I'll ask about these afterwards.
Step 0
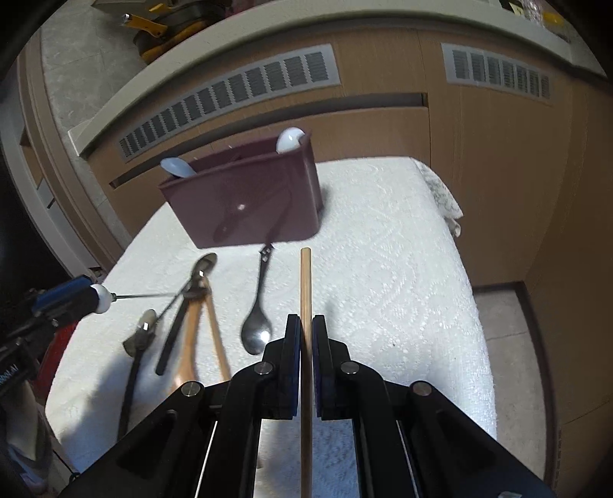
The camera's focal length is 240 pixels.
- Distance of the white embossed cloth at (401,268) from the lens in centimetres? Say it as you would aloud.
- twenty centimetres
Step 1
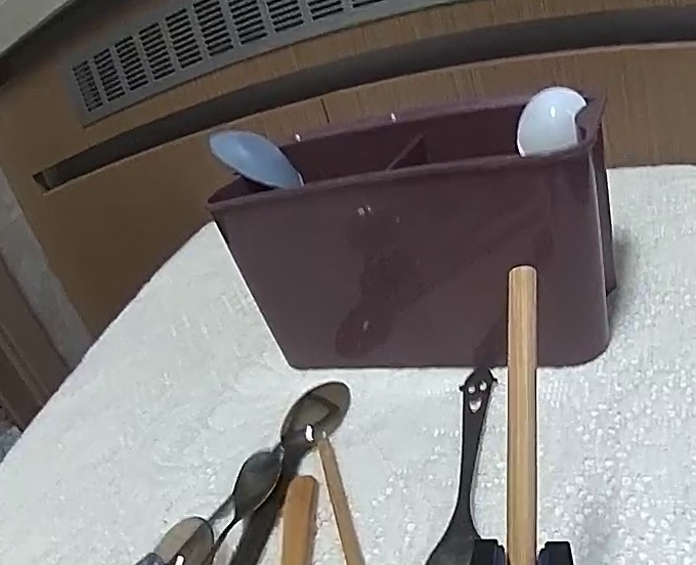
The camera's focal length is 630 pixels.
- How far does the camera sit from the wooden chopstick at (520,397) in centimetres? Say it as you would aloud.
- twelve centimetres
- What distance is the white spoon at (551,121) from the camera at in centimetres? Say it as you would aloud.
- twenty-seven centimetres
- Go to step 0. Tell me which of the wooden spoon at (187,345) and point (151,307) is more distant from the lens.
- point (151,307)
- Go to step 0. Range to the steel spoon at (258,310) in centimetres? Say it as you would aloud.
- twenty centimetres
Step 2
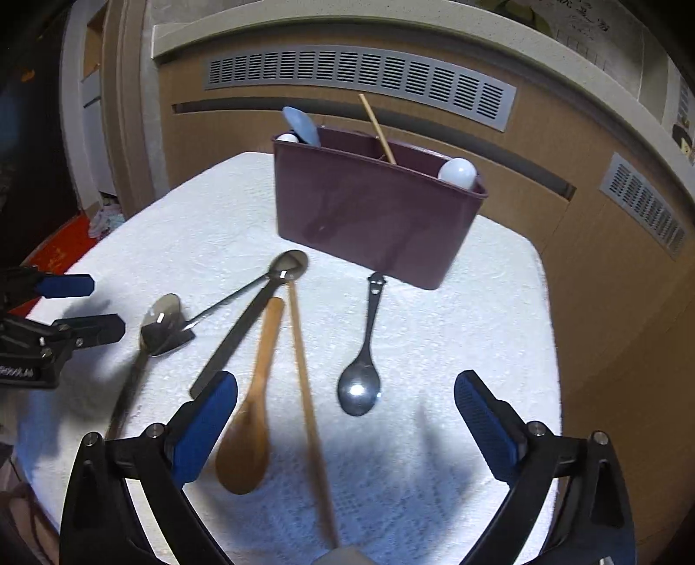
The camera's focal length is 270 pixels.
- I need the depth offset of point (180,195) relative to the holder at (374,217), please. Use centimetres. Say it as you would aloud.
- eleven centimetres
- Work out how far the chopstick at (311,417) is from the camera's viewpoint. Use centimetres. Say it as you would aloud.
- fifteen centimetres
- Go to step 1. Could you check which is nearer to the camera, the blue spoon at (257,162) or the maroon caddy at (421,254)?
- the maroon caddy
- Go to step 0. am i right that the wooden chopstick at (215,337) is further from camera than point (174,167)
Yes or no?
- no
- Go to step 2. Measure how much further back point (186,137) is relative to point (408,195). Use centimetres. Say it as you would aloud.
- thirty-one centimetres
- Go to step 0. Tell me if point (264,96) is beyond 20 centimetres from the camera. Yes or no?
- yes
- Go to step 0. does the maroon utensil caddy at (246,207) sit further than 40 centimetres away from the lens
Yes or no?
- no
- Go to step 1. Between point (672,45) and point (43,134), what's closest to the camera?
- point (672,45)
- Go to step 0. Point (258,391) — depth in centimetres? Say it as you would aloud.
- seven centimetres
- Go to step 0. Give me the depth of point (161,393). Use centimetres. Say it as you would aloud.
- sixteen centimetres
